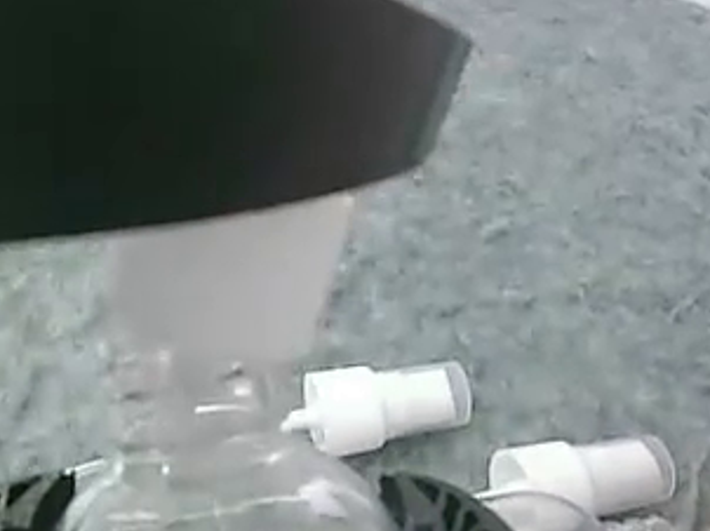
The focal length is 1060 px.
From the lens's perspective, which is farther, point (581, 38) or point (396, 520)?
point (581, 38)

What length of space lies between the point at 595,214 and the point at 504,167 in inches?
1.48

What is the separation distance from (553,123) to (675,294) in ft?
0.313

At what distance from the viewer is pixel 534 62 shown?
43.7cm

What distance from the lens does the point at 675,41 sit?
45.4 centimetres

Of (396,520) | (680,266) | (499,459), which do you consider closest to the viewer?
(396,520)

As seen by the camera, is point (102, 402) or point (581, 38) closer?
point (102, 402)

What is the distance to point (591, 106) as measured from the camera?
41.5cm

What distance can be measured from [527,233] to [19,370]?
169mm

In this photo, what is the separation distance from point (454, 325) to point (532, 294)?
29 mm

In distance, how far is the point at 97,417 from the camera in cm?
28.8

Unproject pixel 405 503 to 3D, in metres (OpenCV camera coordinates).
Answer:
(0.006, 0.027, 0.119)

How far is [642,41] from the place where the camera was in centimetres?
45.3

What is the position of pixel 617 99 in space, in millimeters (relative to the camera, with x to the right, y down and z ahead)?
(101, -64, 420)

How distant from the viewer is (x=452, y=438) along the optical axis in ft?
0.953

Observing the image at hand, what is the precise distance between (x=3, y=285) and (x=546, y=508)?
178mm

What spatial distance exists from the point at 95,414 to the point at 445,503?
191mm

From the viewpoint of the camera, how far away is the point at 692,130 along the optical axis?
407 millimetres

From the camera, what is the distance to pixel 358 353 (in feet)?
1.023

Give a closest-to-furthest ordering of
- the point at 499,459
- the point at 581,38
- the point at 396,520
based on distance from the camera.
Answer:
1. the point at 396,520
2. the point at 499,459
3. the point at 581,38

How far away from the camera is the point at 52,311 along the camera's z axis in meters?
0.318

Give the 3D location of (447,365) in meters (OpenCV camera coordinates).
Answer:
(0.026, 0.028, 0.304)
